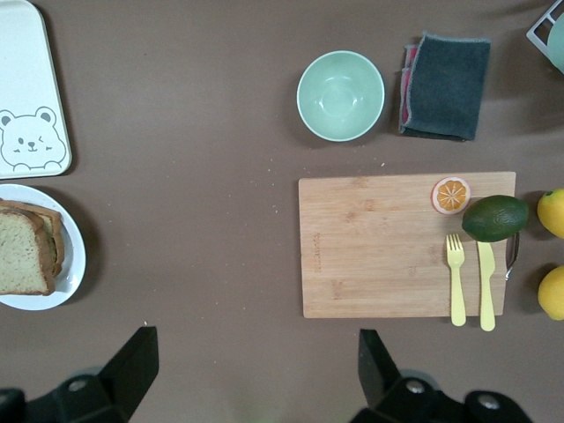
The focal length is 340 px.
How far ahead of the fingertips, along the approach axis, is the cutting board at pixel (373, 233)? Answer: The cutting board at pixel (373, 233): 14.9 inches.
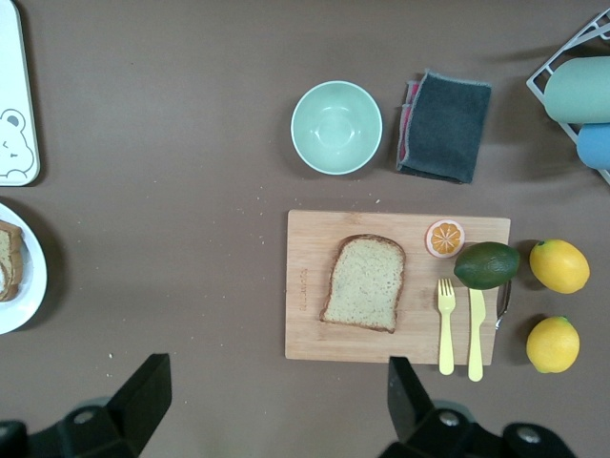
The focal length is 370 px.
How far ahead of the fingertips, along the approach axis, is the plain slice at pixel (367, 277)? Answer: The plain slice at pixel (367, 277): 14.8 inches.
